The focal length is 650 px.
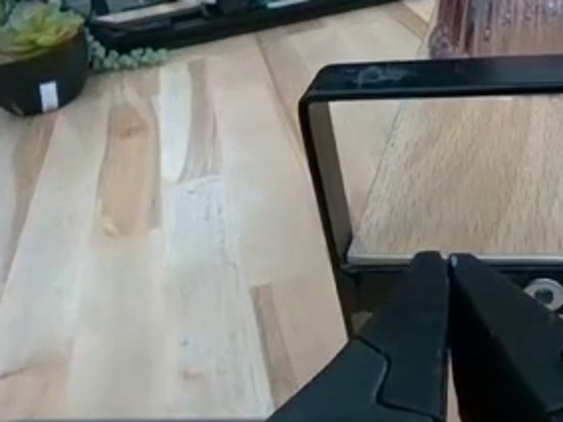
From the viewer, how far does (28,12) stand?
0.599 meters

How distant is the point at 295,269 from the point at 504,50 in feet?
0.706

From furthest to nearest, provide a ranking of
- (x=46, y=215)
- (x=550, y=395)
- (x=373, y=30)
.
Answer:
(x=373, y=30) → (x=46, y=215) → (x=550, y=395)

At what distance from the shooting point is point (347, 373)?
6.7 cm

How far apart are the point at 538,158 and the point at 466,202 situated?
17mm

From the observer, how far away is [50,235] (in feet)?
1.431

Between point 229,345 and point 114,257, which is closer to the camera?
point 229,345

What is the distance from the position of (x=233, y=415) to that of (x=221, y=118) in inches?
11.87

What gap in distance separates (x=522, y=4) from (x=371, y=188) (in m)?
0.066

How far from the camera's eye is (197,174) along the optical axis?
18.31 inches

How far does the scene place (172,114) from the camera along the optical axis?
0.563 metres

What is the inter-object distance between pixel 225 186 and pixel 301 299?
136 mm

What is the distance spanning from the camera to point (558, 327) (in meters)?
0.074

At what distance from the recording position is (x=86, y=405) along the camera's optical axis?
1.006 feet

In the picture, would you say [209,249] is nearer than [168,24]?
Yes

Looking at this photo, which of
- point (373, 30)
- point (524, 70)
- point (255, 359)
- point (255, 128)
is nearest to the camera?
point (524, 70)

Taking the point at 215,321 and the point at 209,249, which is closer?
the point at 215,321

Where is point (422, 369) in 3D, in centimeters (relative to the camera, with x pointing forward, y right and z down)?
(6.7, 1.5, 1.7)

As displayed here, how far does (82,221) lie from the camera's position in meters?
0.442

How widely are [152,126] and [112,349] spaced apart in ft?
0.844

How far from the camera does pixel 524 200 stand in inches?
4.47

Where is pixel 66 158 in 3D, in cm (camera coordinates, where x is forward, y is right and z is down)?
(53.0, -16.2, -4.2)

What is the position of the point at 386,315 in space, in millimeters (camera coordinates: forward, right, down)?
(80, 13, 13)
